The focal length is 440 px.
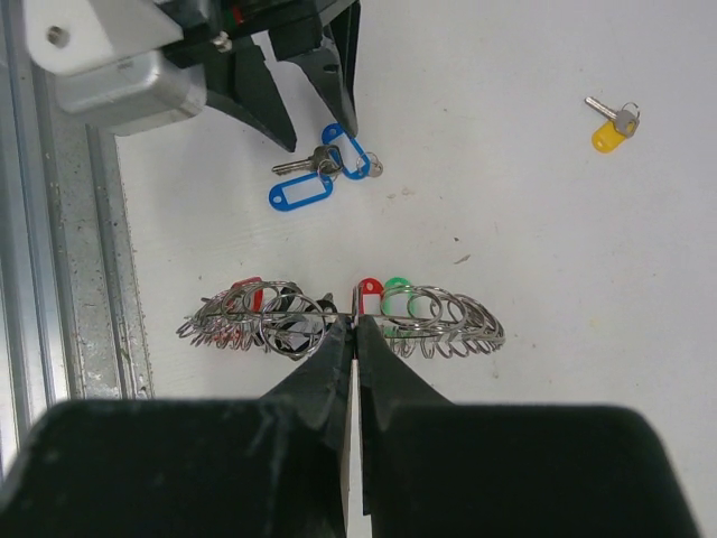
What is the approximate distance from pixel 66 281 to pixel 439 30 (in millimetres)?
351

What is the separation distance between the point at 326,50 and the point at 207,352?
7.90 inches

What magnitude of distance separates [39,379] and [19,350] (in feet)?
0.074

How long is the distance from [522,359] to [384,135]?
0.668 ft

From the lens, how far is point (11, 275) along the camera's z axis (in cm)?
28.1

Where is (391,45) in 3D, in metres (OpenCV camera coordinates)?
(0.026, -0.190, 0.363)

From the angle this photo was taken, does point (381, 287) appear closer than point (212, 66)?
No

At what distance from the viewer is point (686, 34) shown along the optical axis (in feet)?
1.394

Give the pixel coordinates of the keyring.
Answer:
[448, 325]

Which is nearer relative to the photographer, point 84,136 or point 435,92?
point 84,136

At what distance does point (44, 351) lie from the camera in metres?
0.276

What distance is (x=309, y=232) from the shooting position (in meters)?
0.319

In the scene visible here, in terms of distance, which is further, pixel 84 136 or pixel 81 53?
pixel 84 136

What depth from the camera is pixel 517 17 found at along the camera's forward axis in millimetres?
392

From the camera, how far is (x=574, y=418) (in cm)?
3.3

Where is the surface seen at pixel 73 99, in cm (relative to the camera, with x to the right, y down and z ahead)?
(-8.8, -5.3, 13.2)

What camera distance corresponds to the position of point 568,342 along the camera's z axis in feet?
1.114

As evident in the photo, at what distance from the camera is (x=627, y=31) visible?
41.3cm
